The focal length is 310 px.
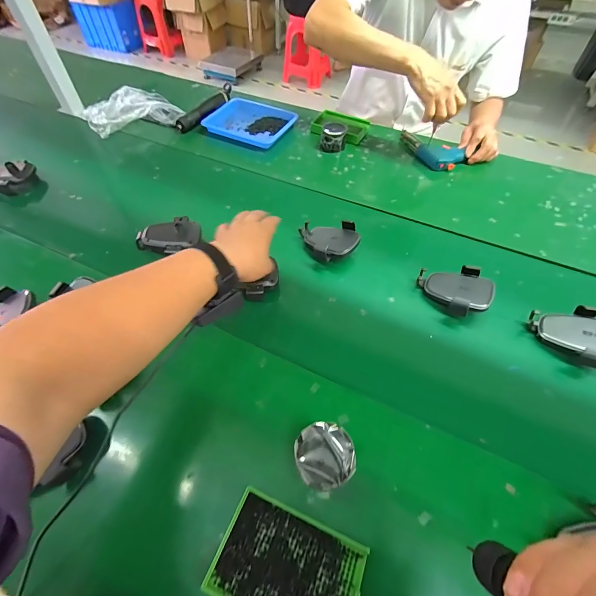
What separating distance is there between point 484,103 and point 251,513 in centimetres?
118.1

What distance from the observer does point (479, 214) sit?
25.72 inches

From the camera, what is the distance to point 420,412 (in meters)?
0.453

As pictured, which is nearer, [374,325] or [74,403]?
[74,403]

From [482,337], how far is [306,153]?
1.937ft

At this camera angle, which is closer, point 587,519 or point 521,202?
point 587,519

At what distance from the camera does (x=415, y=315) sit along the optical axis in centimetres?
51.6

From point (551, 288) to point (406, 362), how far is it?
0.997ft

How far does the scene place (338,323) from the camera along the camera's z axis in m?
0.505

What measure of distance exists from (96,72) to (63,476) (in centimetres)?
109.6

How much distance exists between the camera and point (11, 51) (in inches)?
45.93

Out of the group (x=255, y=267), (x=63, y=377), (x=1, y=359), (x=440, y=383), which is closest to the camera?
(x=1, y=359)

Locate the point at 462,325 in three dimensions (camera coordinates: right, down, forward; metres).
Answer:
(0.271, 0.045, 0.512)

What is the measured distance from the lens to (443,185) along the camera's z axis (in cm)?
71.5

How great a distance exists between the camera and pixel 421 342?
485 mm

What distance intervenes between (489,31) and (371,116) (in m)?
0.338

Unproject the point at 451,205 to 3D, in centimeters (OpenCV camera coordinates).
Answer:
(33.4, -20.2, 67.5)

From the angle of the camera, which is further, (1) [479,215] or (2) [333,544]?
(1) [479,215]

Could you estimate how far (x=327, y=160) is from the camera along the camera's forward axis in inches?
30.39

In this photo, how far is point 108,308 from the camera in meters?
0.266

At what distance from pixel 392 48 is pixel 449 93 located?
0.151 meters

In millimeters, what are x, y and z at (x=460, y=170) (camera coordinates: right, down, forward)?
(397, -313, 759)

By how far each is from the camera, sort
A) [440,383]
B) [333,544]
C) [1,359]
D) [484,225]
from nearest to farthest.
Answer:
[1,359]
[333,544]
[440,383]
[484,225]
